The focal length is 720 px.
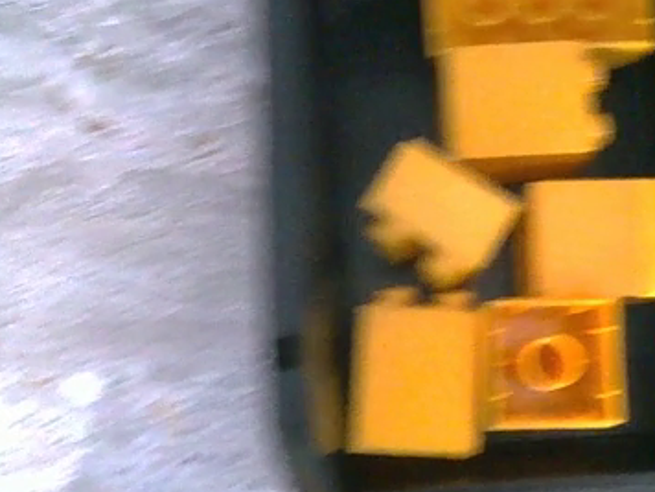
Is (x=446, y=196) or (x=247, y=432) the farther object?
(x=247, y=432)

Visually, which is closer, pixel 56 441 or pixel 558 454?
pixel 558 454

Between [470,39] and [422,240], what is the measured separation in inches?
2.66

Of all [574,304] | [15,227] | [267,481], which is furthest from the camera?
[15,227]

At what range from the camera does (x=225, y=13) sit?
24.4 centimetres

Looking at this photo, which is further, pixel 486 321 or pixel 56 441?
pixel 56 441

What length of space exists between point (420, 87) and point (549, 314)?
8.7cm

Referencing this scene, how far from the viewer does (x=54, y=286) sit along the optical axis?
0.776ft

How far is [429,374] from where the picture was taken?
0.604ft

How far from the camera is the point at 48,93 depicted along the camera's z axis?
246 millimetres

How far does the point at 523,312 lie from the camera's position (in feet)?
0.598

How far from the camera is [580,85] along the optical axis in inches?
7.64

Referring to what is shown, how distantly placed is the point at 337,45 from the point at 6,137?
10.9cm

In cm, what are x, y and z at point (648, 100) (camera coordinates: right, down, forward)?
(9.9, -4.5, 21.5)

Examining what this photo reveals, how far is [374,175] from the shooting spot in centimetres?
22.7

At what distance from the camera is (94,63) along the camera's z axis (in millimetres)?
246

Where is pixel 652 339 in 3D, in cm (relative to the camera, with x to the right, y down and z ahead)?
(9.9, 2.8, 20.7)

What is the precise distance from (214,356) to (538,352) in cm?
10.1

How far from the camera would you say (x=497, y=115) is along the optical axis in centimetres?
19.5

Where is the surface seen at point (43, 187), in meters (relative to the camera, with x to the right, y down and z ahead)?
(-0.088, -0.018, 0.242)

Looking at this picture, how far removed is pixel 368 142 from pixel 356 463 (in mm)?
99

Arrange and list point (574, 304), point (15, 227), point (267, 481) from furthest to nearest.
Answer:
point (15, 227)
point (267, 481)
point (574, 304)

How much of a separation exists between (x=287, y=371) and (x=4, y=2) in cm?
17.5
